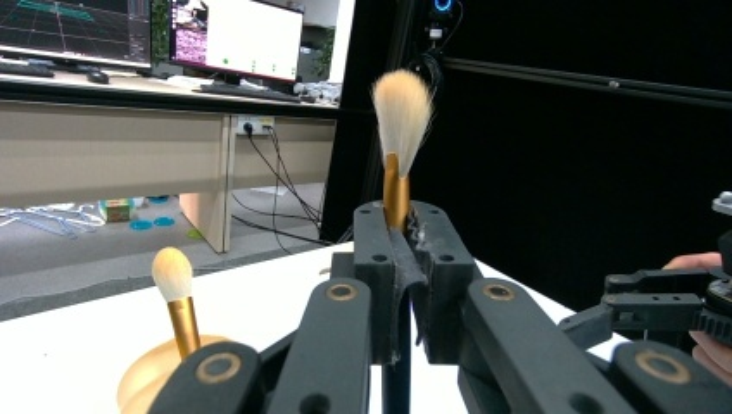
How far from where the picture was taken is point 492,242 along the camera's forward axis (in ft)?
4.196

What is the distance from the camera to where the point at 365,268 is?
0.081 m

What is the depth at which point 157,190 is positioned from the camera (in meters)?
1.565

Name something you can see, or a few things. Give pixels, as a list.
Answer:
- clamped brush (401, 121)

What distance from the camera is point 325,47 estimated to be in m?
2.976

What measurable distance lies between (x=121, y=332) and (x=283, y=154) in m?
1.503

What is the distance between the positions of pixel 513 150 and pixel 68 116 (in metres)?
1.505

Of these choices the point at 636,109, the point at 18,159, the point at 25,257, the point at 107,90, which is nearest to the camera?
the point at 107,90

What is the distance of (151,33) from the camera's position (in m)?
1.615

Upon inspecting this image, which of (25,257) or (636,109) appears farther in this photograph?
(25,257)

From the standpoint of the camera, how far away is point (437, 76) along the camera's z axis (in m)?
1.300

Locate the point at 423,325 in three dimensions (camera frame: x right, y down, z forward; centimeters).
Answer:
(1.3, 2.7, 8.4)

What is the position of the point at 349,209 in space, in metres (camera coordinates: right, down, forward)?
(-0.075, 0.009, 1.696)

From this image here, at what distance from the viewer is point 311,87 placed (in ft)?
6.648

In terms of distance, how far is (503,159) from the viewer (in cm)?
122.8

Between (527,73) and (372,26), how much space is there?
1.901 ft

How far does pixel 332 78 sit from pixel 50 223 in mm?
1922

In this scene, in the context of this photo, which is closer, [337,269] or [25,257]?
[337,269]
